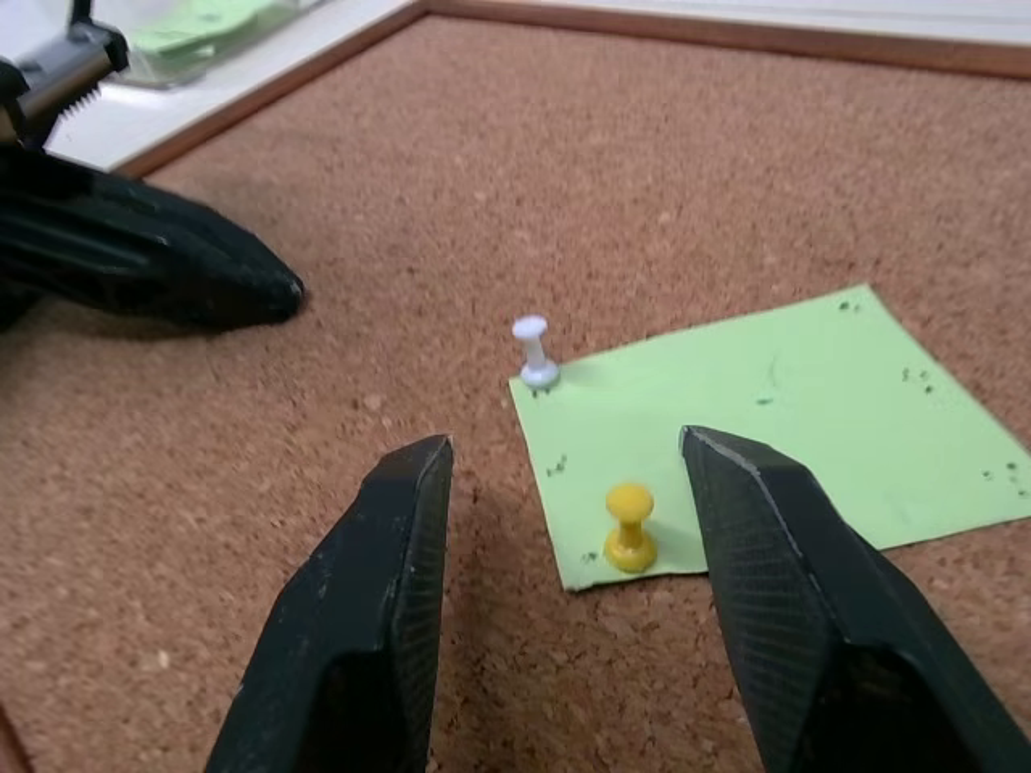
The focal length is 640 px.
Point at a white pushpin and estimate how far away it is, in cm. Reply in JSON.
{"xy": [538, 374], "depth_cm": 12.7}
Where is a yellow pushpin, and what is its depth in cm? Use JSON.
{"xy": [632, 551], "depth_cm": 9.8}
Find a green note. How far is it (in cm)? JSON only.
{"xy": [822, 379], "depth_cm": 11.9}
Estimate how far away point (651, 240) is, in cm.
15.5
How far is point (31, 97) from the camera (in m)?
0.155
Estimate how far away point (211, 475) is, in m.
0.128
